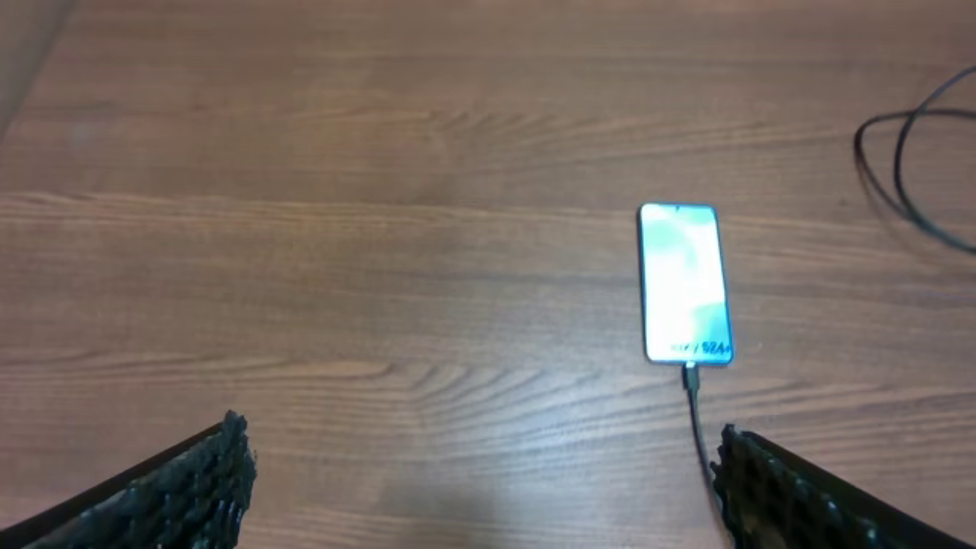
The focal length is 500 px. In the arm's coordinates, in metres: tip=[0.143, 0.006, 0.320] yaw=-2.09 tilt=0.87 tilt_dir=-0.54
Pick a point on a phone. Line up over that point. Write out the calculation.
Phone: at (682, 273)
Where the gripper would land: (479, 481)
Gap right in the image ≈ 0.187 m
Gap up in the image ≈ 0.182 m
Image right, in the arm's axes = (cos(yaw), sin(yaw)) = (cos(-2.09), sin(-2.09)) = (-0.496, -0.868)
Image up, in the arm's axes = (-sin(yaw), cos(yaw)) = (0.868, -0.496)
Move = gap right · image right + gap up · image up = 0.187 · (-0.496, -0.868) + 0.182 · (0.868, -0.496) = (0.065, -0.253) m
Goal = tip + move = (0.143, 0.006) + (0.065, -0.253) = (0.208, -0.247) m
Distance to move = √(0.065² + (-0.253)²) = 0.261 m
Lined up already (within 0.02 m)? 0.261 ≥ 0.02, so no
